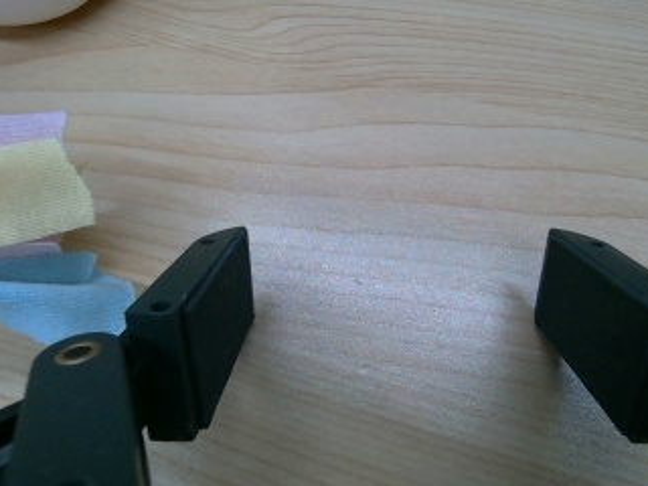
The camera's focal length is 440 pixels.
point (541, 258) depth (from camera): 10.9 centimetres.
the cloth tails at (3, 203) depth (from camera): 8.5 centimetres.
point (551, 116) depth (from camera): 13.1 centimetres.
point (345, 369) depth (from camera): 9.9 centimetres.
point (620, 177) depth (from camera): 11.8 centimetres.
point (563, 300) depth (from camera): 8.0 centimetres.
